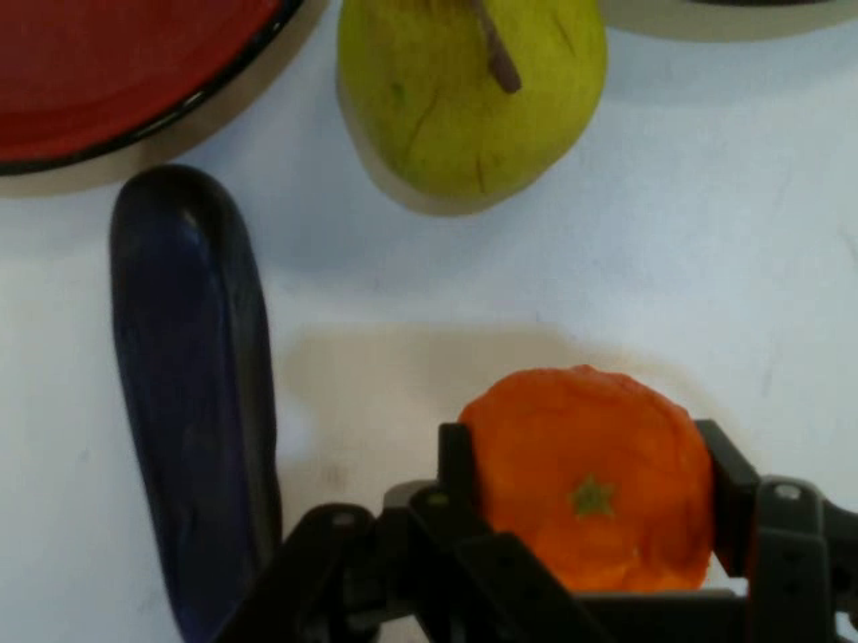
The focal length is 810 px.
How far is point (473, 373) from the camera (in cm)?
27.2
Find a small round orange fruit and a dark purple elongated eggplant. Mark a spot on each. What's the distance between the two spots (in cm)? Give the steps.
Small round orange fruit: pixel (590, 474), depth ≈ 15.2 cm
Dark purple elongated eggplant: pixel (187, 389), depth ≈ 24.2 cm
Offset in the image plane ≈ 10.2 cm
Depth offset = 24.2 − 15.2 = 9.0 cm
Total distance = √(offset in the image plane² + depth offset²) = √(10.2² + 9.0²) = 13.6 cm
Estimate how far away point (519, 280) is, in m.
0.270
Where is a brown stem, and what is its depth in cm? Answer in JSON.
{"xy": [502, 67], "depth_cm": 19.2}
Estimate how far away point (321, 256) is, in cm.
27.8
